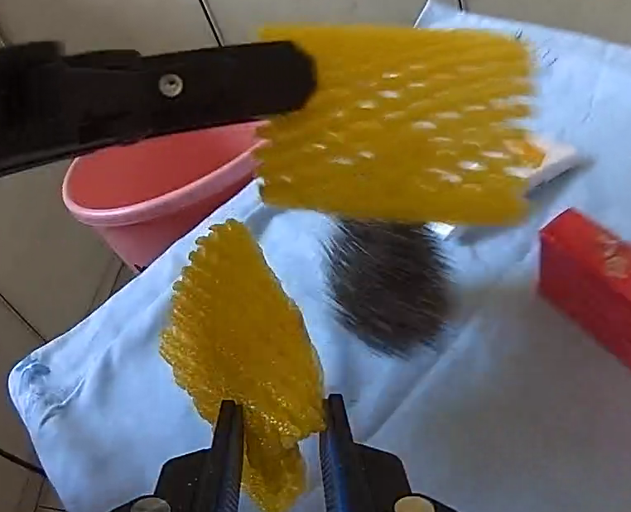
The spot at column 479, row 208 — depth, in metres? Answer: About 0.131 m
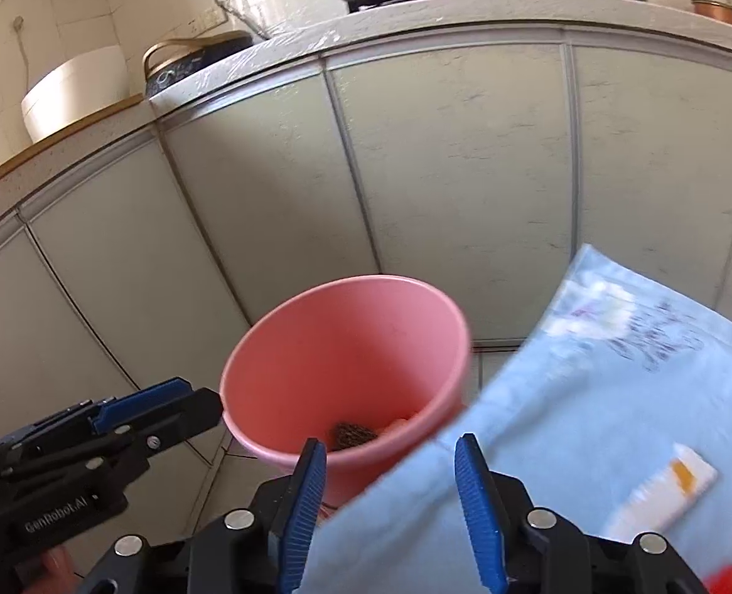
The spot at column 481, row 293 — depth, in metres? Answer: About 0.778 m
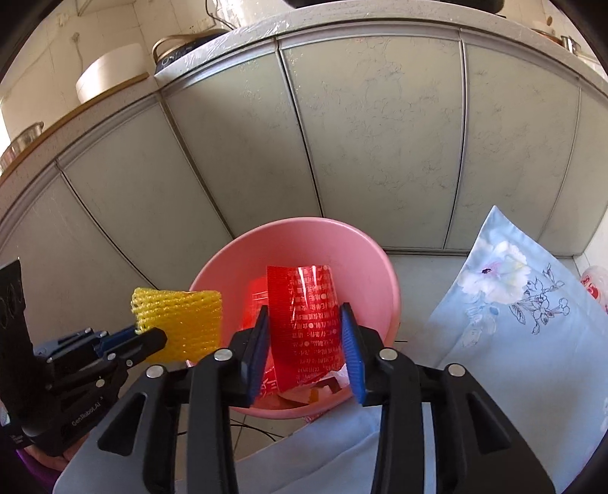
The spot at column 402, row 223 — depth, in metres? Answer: About 0.656 m
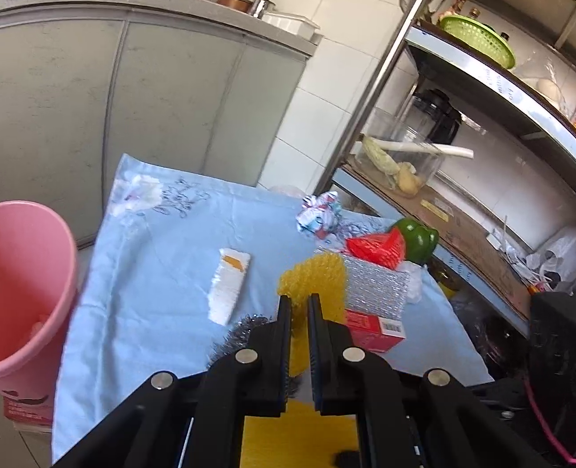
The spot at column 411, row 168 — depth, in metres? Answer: About 0.659 m
